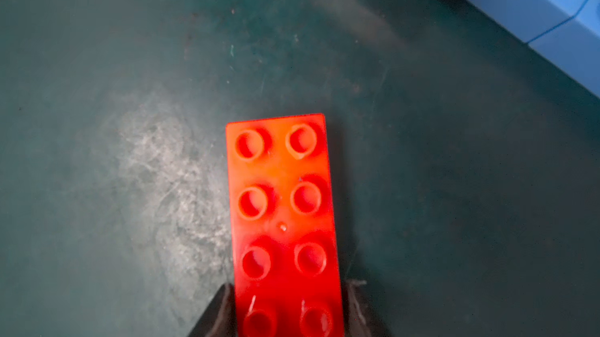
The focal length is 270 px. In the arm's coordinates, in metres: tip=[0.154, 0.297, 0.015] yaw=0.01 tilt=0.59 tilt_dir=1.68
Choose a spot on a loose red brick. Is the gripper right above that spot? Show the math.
Loose red brick: pixel (284, 231)
Going straight down, the gripper lands at: (279, 302)
Gap right in the picture ≈ 0.002 m
Gap up in the picture ≈ 0.025 m
Picture right, in the arm's axes = (cos(yaw), sin(yaw)) = (cos(0.01), sin(0.01)) = (1.000, 0.010)
Picture up, in the arm's axes = (-sin(yaw), cos(yaw)) = (-0.010, 1.000)
Move = gap right × picture right + gap up × picture up = 0.002 × (1.000, 0.010) + 0.025 × (-0.010, 1.000) = (0.002, 0.025) m
Target = tip + move = (0.154, 0.297) + (0.002, 0.025) = (0.156, 0.322) m
Distance to move = √(0.002² + 0.025²) = 0.025 m
Lined up (within 0.02 m)? 0.025 ≥ 0.02, so no
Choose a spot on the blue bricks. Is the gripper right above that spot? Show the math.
Blue bricks: pixel (582, 17)
Going straight down, the gripper lands at: (279, 302)
Gap right in the picture ≈ 0.095 m
Gap up in the picture ≈ 0.088 m
Picture right, in the arm's axes = (cos(yaw), sin(yaw)) = (cos(0.01), sin(0.01)) = (1.000, 0.010)
Picture up, in the arm's axes = (-sin(yaw), cos(yaw)) = (-0.010, 1.000)
Move = gap right × picture right + gap up × picture up = 0.095 × (1.000, 0.010) + 0.088 × (-0.010, 1.000) = (0.094, 0.089) m
Target = tip + move = (0.154, 0.297) + (0.094, 0.089) = (0.248, 0.386) m
Distance to move = √(0.094² + 0.089²) = 0.129 m
Lined up (within 0.02 m)? 0.129 ≥ 0.02, so no
